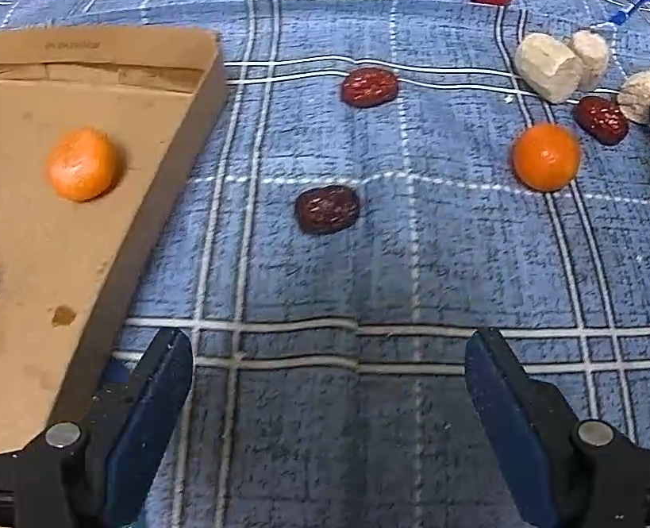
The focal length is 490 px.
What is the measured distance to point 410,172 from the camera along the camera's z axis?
0.699 ft

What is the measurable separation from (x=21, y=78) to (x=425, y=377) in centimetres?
29.8

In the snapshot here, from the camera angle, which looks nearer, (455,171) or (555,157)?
(555,157)

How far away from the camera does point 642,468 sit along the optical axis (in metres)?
0.064

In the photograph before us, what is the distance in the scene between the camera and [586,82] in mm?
242

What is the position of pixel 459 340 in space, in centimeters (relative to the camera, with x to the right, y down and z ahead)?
(5.0, 2.9, 17.7)

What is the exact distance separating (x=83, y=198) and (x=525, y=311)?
0.196 meters

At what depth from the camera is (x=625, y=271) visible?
0.617 ft

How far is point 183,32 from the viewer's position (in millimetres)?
213

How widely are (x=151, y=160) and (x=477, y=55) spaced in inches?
7.62

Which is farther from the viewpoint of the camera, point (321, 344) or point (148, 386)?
point (321, 344)

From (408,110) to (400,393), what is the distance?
14.0cm

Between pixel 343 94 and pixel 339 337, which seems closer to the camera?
pixel 339 337

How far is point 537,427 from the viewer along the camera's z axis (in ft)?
0.256

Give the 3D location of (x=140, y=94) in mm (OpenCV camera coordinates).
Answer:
(-104, -92, 247)

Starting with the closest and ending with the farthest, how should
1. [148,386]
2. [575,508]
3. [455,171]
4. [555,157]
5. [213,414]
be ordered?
[575,508] → [148,386] → [213,414] → [555,157] → [455,171]

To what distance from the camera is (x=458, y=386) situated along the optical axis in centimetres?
16.8

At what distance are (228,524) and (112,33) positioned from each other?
23.6 centimetres

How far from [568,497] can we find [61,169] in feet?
0.703

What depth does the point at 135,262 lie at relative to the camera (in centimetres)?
17.6

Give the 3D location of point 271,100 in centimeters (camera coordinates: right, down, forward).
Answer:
(-2.8, -8.5, 24.3)

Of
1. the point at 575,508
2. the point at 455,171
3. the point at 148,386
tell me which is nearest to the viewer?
the point at 575,508

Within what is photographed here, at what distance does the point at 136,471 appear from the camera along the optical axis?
0.077 m
